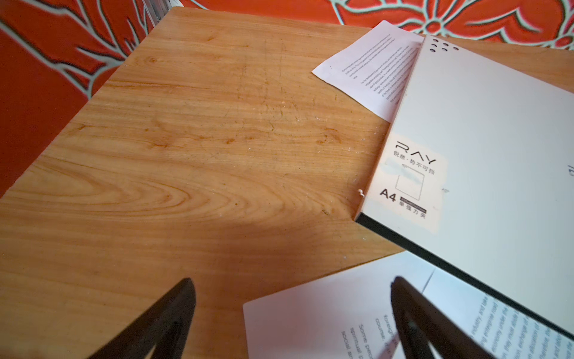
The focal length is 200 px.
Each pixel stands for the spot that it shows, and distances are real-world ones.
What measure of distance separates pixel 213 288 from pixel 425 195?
0.613 feet

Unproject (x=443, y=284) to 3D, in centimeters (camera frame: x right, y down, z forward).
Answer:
(11.7, 8.0, 15.4)

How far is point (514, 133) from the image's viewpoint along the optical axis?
21.8 centimetres

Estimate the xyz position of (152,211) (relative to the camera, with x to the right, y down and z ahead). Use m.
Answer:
(-0.120, 0.031, 0.174)

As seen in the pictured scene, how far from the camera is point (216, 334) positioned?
13.3 centimetres

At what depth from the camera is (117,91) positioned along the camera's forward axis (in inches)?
9.90

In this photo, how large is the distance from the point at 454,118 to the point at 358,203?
152mm

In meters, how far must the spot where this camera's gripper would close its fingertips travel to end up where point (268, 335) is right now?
0.066

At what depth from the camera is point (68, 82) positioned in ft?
0.770

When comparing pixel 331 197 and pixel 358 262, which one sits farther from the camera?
pixel 331 197

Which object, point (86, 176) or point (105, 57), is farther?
point (105, 57)

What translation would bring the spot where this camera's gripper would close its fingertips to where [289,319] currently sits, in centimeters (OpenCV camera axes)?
(0.0, 4.3, 4.5)

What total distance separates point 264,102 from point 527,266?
0.279 m

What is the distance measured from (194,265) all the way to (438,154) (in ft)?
0.782

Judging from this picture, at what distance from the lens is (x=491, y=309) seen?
146 millimetres

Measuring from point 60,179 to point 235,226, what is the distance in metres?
0.173

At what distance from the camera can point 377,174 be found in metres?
0.180

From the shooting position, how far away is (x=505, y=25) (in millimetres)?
347

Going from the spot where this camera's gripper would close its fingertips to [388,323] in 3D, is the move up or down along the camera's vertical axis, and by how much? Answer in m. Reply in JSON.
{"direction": "down", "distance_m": 0.047}

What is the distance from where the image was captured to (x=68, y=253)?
6.10 inches

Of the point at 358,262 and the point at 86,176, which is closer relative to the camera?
the point at 358,262

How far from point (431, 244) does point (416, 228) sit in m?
0.015

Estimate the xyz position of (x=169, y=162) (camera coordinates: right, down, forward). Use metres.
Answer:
(-0.121, -0.010, 0.200)

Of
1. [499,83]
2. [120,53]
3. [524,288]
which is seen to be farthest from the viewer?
[120,53]

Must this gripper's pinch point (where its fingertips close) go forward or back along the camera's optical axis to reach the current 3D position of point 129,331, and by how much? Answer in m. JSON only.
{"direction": "back", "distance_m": 0.029}

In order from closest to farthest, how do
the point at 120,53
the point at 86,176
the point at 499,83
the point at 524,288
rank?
the point at 524,288, the point at 86,176, the point at 499,83, the point at 120,53

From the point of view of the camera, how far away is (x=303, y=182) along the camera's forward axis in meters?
0.194
